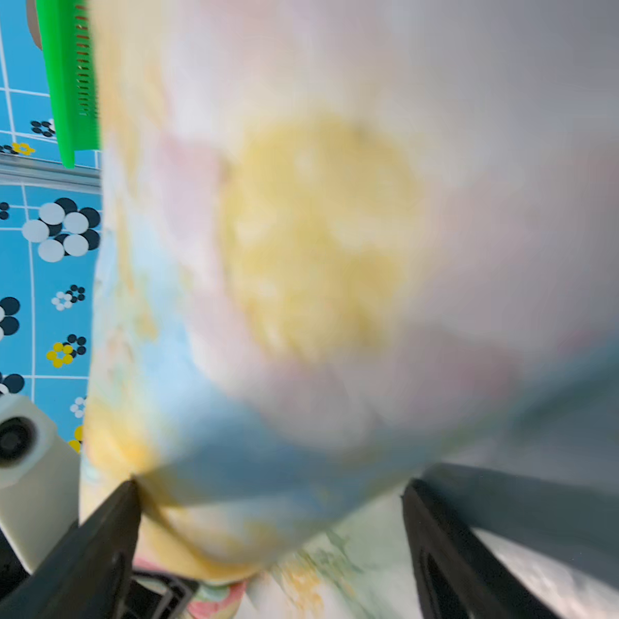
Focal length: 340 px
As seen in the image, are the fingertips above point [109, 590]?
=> yes
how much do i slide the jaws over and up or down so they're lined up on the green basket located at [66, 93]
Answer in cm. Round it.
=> 14 centimetres to the left and 10 centimetres up
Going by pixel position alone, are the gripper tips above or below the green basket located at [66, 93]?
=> below
